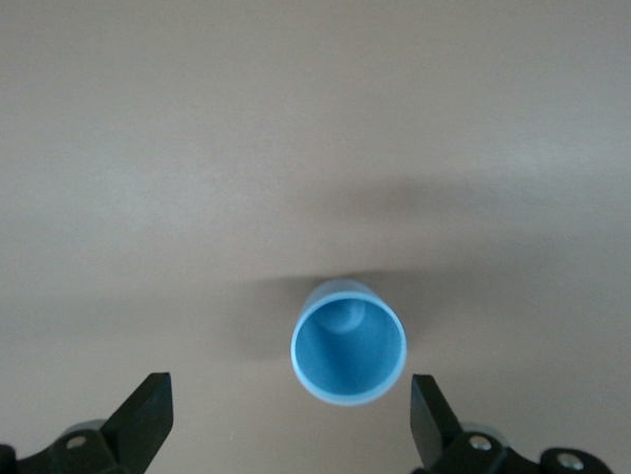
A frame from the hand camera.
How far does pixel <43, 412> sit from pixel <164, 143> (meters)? 0.28
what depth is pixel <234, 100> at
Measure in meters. 0.35
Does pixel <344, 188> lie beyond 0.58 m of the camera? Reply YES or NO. NO
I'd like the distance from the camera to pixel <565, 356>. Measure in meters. 0.37
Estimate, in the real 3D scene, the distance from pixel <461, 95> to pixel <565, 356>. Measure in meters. 0.26
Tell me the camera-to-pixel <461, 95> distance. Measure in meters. 0.35
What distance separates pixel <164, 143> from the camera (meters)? 0.35
